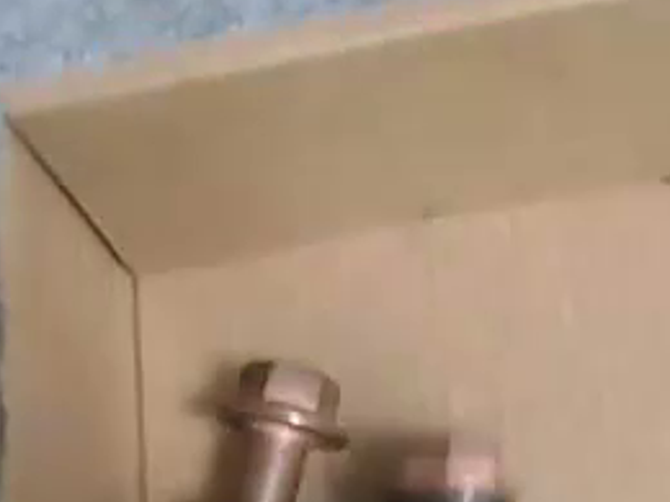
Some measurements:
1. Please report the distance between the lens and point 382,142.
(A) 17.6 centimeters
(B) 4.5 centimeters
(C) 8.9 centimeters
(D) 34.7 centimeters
A
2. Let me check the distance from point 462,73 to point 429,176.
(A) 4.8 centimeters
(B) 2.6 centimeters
B
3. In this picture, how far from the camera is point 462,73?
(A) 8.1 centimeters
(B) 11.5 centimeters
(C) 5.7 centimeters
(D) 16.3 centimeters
D
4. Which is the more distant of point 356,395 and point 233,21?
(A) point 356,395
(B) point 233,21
B
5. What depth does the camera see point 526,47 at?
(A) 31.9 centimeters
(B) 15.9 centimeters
B
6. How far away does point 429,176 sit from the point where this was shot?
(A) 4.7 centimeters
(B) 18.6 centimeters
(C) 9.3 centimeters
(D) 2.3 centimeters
B
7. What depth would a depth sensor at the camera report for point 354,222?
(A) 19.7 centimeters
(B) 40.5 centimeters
A
